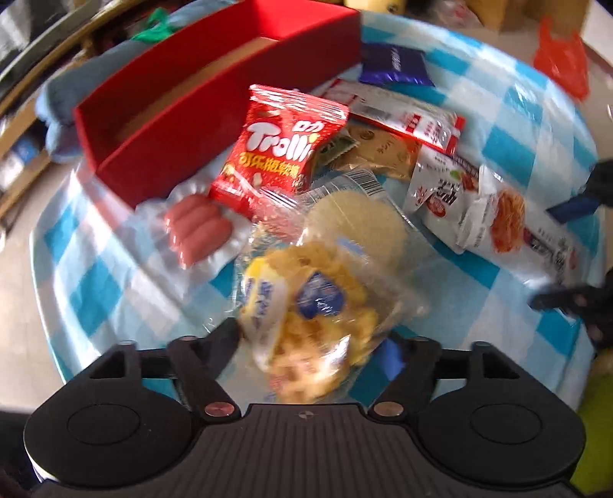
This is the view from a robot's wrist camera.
**Depth comparison between the spot near (356, 226) and the red Trolli bag near (279, 145): which is farther? Return JSON.**
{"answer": "red Trolli bag"}

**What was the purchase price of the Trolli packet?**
The price of the Trolli packet cannot be determined from the photo.

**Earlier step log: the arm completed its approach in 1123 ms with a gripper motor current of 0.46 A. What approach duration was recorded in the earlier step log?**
1123 ms

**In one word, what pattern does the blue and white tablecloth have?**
Checked

**How far into the scene is the red box near (215, 114), counting from the camera (centimetres)? No need to be exact. Return JSON.**
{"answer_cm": 20}

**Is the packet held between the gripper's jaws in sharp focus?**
No, the packet between the jaws appears blurred.

**depth from camera for the spot near (306, 306)
Report lengths in centimetres. No need to be exact. Return JSON.**
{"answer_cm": 12}

